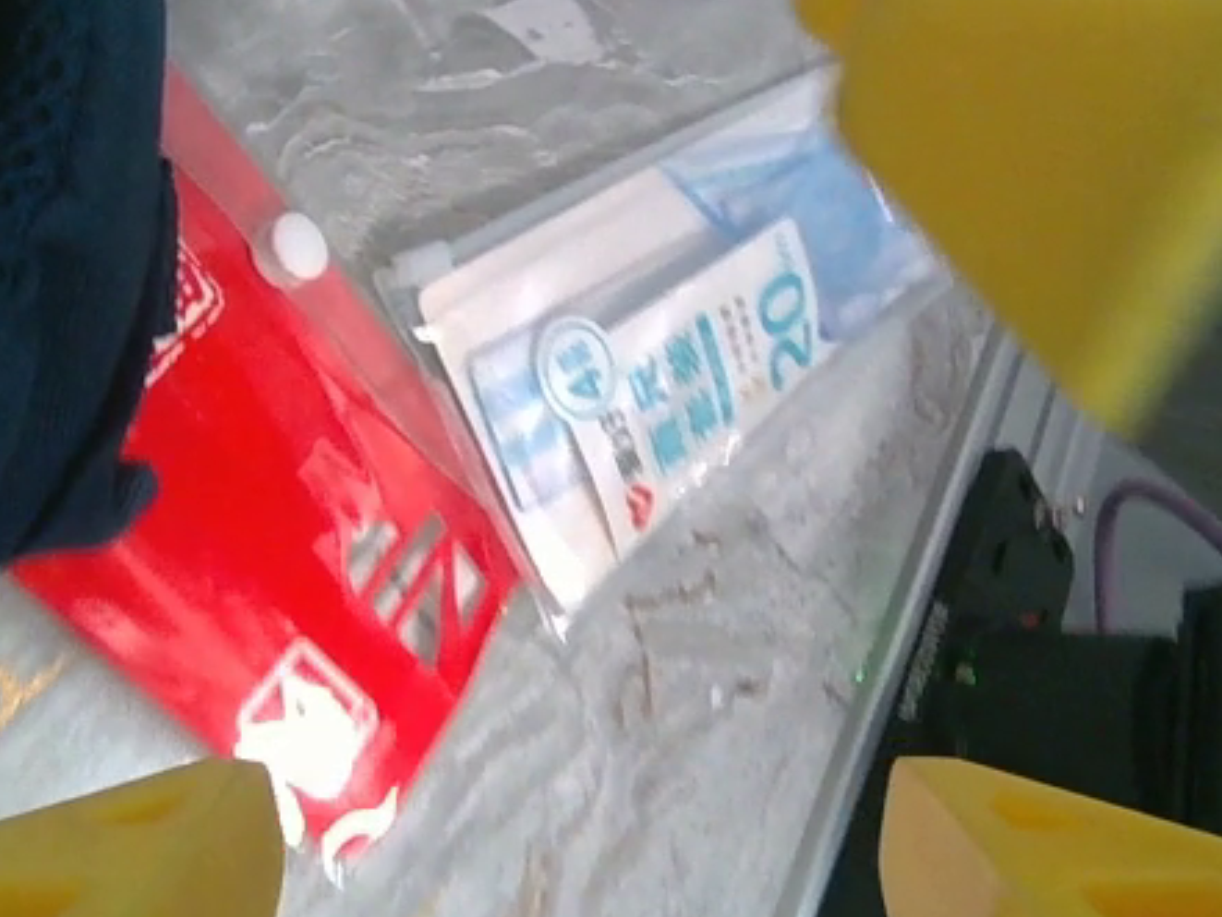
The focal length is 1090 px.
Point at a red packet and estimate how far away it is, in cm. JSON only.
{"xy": [308, 591], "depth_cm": 19.1}
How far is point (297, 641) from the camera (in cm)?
18.8
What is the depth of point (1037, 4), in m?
0.081
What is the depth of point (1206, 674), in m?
0.278
